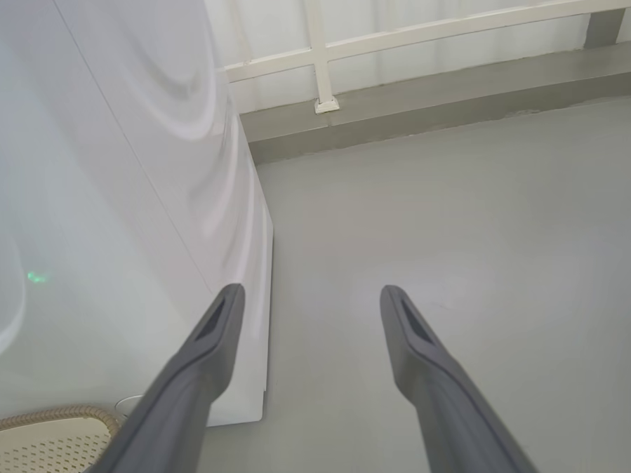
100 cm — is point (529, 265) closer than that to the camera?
Yes.
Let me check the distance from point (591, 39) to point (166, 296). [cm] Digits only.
151.3
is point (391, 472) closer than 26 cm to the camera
No.
